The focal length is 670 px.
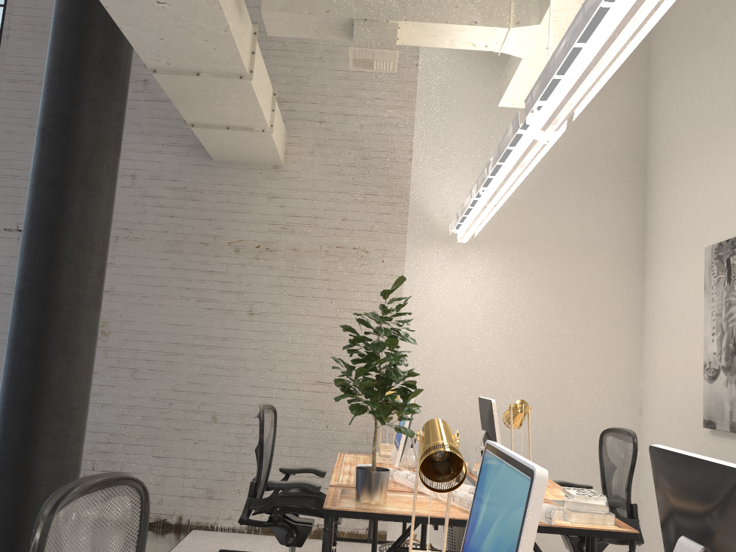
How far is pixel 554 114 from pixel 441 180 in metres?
3.02

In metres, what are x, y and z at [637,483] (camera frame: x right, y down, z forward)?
(2.14, 1.65, 5.31)

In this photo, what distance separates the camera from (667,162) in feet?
17.3

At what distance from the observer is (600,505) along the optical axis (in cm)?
300

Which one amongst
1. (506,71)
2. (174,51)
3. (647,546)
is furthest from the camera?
(647,546)

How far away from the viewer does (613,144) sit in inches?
224

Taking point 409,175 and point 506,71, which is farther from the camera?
point 409,175

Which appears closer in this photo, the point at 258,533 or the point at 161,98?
the point at 258,533

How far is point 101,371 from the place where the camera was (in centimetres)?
540

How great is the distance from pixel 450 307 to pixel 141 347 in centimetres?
255

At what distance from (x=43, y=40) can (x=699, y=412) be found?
5.98 m

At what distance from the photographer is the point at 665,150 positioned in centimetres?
531

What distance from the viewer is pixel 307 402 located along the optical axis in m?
5.37

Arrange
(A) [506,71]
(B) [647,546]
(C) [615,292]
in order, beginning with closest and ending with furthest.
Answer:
(A) [506,71]
(B) [647,546]
(C) [615,292]

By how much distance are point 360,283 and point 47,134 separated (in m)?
2.54

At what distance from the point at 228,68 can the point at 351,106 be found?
202cm

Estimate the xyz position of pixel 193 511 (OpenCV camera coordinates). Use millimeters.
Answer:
(-1380, 1862, 5249)

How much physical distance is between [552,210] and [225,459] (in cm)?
337

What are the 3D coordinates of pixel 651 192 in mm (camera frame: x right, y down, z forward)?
(2332, -684, 5524)

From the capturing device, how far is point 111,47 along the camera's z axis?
437 centimetres

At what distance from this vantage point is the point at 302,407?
5371 mm

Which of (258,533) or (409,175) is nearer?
(258,533)

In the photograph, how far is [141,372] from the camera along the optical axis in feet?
17.7
